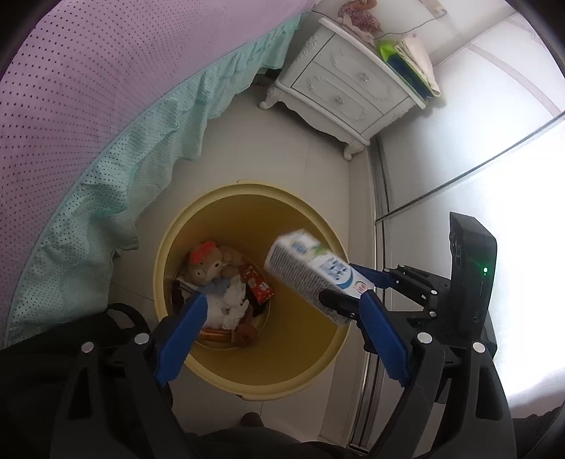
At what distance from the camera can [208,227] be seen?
1.149 ft

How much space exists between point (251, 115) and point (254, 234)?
556mm

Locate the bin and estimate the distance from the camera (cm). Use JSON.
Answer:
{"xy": [254, 381], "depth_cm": 23.0}

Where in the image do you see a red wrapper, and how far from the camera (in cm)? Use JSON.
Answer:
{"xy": [258, 290], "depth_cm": 48.8}

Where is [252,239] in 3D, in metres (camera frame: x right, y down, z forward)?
(-0.064, 0.007, 0.438)

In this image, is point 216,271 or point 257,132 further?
point 257,132

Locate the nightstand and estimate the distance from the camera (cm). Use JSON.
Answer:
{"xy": [339, 88], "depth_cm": 64.9}

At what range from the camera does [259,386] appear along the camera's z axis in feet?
0.693

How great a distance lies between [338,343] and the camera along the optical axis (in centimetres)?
28.6

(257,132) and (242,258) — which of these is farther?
(257,132)

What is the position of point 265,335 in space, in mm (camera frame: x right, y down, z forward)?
(-42, 222, 450)

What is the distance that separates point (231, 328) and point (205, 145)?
0.523m

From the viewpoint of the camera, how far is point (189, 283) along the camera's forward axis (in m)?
0.431

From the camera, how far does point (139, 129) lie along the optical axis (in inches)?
6.68

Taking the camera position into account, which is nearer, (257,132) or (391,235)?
(391,235)

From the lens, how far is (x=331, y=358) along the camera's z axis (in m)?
0.267

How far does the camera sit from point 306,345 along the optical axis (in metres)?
0.327

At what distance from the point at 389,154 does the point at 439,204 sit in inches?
14.28

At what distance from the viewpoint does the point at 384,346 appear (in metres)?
0.077

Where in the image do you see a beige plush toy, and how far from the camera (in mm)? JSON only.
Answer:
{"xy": [207, 268], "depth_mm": 439}

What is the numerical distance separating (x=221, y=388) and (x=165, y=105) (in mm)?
320
